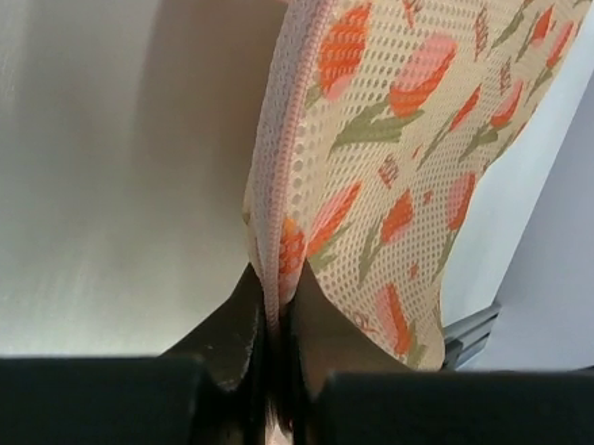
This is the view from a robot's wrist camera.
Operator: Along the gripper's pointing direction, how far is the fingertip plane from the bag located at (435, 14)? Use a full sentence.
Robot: Along the tool axis, the bag located at (435, 14) sits beyond the tool tip by 0.042 m.
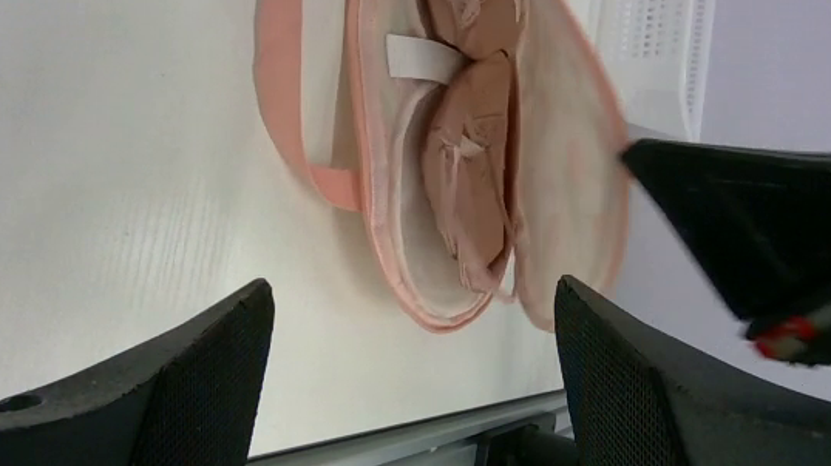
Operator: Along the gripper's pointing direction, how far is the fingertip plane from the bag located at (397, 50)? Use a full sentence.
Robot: Along the tool axis, the bag located at (397, 50) sits beyond the tool tip by 0.193 m.
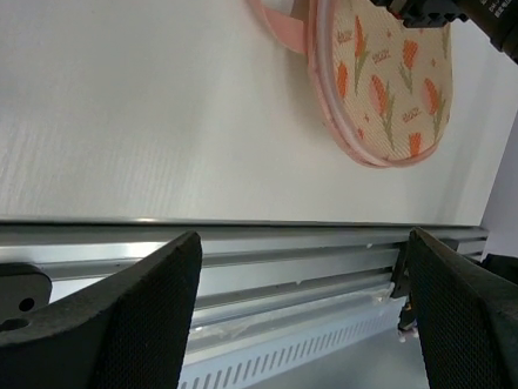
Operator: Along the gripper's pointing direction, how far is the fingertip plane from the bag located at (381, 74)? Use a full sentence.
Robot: Along the tool axis, the bag located at (381, 74) sits beyond the tool tip by 0.198 m.
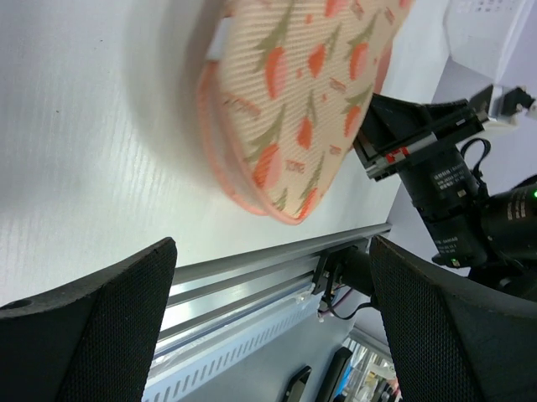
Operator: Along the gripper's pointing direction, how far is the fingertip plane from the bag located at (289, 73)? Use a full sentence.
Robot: Along the tool axis, the bag located at (289, 73) sits beyond the tool tip by 0.098 m.
